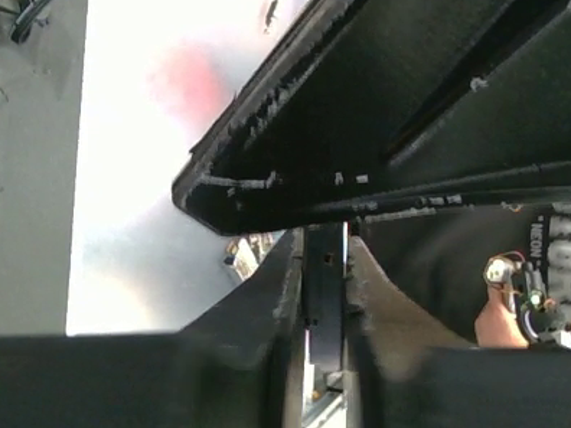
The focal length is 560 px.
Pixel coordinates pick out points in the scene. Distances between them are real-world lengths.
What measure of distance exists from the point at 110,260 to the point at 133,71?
0.497 ft

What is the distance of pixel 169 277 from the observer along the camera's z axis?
51.9 centimetres

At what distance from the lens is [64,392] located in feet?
0.111

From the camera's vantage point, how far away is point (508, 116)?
0.088m

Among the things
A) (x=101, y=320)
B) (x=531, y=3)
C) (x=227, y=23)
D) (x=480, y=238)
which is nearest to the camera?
(x=531, y=3)

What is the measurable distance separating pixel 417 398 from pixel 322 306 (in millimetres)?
83

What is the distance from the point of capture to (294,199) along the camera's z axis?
0.098 m

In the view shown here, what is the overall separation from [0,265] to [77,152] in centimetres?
9.3

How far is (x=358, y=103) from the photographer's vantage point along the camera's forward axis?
87mm

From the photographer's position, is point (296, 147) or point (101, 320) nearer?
point (296, 147)

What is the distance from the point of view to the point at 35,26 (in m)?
0.370

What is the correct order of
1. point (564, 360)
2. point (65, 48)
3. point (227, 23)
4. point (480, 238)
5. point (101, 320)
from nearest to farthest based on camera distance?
point (564, 360) < point (65, 48) < point (101, 320) < point (227, 23) < point (480, 238)

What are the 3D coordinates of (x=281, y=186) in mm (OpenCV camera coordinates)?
(0, -5, 98)

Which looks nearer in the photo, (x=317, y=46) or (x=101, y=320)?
(x=317, y=46)

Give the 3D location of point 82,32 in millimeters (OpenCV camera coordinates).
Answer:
(-144, -130, 404)

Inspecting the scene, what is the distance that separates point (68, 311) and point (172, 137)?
173 mm

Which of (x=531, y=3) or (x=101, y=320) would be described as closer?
(x=531, y=3)

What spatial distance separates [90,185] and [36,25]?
0.118 metres

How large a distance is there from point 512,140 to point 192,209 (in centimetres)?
5.6

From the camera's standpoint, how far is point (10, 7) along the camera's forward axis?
0.344 metres

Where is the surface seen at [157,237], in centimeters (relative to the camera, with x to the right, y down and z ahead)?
(-10.9, 1.9, 50.1)

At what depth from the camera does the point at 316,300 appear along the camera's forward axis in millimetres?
118

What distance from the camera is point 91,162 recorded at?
0.426 m
